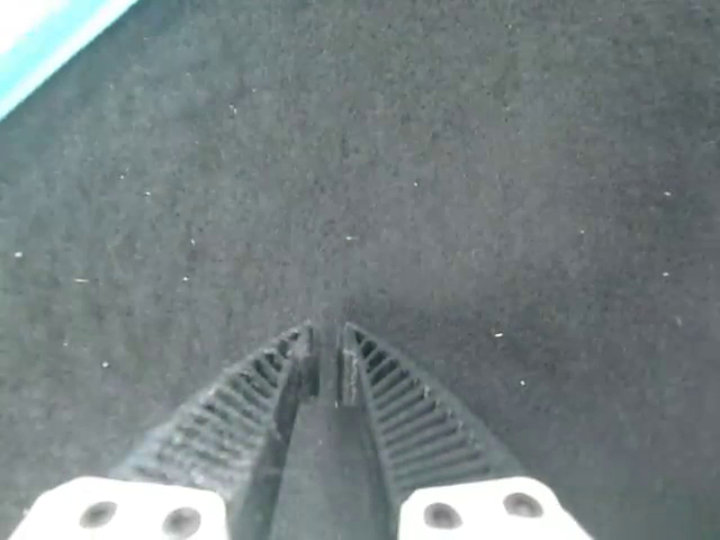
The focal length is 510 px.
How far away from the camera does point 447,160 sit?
0.140m

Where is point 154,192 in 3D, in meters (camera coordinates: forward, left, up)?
(0.141, 0.055, 0.020)

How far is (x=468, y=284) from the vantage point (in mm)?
138

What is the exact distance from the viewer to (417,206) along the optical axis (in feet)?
0.457

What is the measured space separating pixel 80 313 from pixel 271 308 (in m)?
0.052

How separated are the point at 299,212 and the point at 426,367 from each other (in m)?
0.054

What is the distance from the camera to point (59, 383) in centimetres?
13.9

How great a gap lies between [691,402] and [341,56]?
0.435 ft

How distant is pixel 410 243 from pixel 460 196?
1.9cm

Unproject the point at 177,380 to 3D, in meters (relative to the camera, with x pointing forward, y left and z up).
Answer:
(0.138, 0.048, -0.031)

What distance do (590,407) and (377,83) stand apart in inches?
4.12

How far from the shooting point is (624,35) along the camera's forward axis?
14.1 cm

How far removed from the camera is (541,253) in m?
0.138

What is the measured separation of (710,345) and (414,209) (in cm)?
8.7

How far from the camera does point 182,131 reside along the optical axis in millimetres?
142

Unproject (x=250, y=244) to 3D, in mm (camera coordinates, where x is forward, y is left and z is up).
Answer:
(140, 28, 6)

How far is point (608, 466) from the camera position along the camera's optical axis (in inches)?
5.31

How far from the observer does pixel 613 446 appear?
13.5 centimetres
